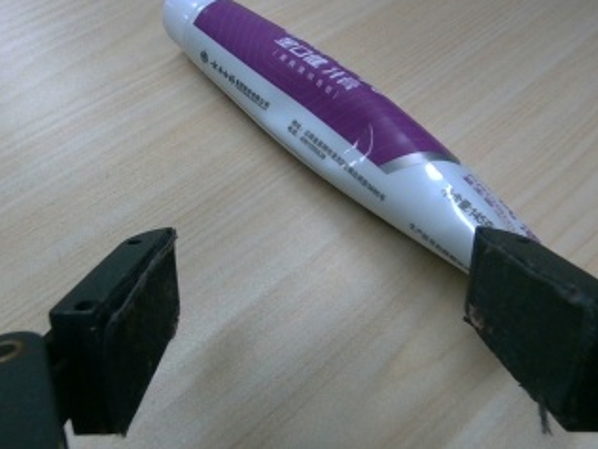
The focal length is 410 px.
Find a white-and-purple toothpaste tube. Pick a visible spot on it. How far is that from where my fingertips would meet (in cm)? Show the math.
Where the fingertips would meet: pixel (326, 249), depth ≈ 11.4 cm
White-and-purple toothpaste tube: pixel (339, 125), depth ≈ 13.9 cm
Ahead = object depth - fingertip depth = 13.9 - 11.4 = 2.5 cm
Right of the fingertips ≈ 0.7 cm
Down from the fingertips ≈ -4.0 cm
Straight-line distance = √(ahead² + right² + down²) = √(2.5² + 0.7² + (-4.0)²) = 4.8 cm
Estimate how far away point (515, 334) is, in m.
0.08
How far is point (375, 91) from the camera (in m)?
0.14
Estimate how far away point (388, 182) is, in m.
0.13
